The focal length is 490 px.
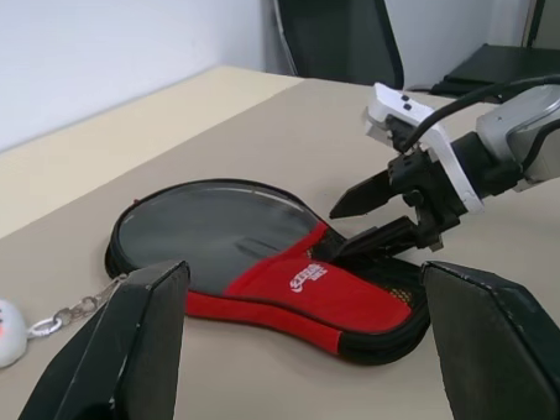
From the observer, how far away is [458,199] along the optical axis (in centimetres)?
32.6

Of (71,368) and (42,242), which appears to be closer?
(71,368)

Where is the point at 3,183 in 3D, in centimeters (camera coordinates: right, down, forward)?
(-30.2, -2.9, 53.0)

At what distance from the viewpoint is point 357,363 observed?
0.30 meters

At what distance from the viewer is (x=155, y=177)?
0.53m

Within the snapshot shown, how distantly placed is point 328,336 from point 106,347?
24.7cm

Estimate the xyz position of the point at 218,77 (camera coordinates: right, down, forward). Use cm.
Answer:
(-10.7, -22.7, 85.8)

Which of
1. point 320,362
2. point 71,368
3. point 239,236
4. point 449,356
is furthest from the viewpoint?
point 239,236

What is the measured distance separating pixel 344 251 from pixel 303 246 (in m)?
0.03

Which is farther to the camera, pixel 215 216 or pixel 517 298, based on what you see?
pixel 215 216

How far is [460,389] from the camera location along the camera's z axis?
0.281 feet

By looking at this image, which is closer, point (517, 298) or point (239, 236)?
point (517, 298)

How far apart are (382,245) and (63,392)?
12.29 inches

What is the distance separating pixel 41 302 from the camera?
356 mm

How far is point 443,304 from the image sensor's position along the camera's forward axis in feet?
0.32

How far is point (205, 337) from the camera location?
0.32 metres

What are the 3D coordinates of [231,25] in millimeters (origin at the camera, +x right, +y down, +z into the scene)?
(-86, -327, 891)

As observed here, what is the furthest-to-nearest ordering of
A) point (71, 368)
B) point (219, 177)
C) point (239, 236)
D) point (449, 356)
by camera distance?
point (219, 177), point (239, 236), point (449, 356), point (71, 368)

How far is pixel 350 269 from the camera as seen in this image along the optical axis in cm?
35.7

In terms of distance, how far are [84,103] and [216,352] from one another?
19.73 inches

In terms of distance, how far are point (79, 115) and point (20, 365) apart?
45.9 cm

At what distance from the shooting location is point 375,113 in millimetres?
323

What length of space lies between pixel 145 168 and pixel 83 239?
0.467ft
